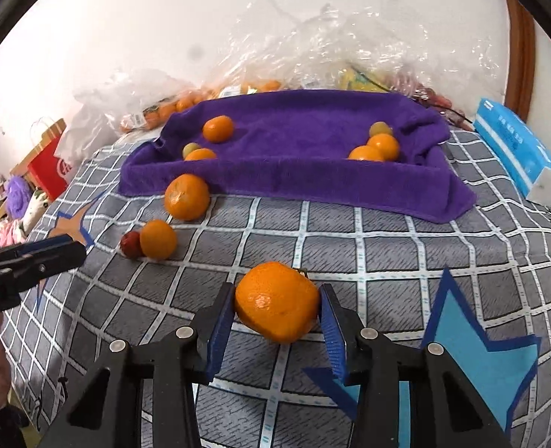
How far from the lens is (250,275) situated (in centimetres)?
10.9

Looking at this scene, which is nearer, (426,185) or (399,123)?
(426,185)

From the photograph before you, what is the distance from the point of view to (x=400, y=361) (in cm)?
6.0

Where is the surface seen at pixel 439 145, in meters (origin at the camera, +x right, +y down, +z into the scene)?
(0.155, -0.076, 0.169)

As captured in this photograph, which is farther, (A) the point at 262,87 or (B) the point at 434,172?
(A) the point at 262,87

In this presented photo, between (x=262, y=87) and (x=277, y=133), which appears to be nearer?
(x=277, y=133)

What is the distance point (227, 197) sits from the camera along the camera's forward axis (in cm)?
20.5

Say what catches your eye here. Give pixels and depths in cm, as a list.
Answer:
- purple towel (291,170): 17.8 cm
- checked blanket (366,238): 15.4 cm

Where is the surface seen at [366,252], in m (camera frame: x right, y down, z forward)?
(0.061, 0.019, 0.145)

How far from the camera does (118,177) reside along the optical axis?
0.292 metres

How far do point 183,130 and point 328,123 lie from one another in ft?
0.683

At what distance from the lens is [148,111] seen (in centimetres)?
38.3

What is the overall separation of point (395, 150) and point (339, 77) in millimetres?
217

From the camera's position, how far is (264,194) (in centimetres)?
19.7

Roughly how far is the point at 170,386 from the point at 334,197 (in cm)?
16.6

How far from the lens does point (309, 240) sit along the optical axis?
0.531 feet

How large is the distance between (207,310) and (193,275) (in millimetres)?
72

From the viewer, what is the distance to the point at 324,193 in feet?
0.591
